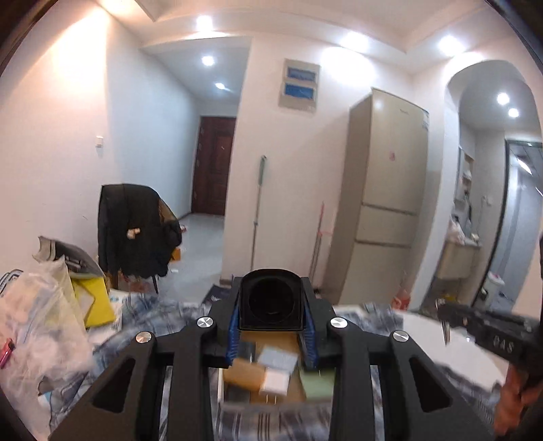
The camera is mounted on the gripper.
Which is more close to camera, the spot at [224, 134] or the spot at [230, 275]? the spot at [230, 275]
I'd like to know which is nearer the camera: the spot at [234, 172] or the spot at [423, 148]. the spot at [423, 148]
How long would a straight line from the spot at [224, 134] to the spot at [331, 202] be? around 10.5 feet
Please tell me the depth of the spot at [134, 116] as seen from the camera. around 5.6 feet
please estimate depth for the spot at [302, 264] around 6.1 feet
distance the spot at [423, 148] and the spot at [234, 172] around 5.0 feet
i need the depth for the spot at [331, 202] around 5.7 feet
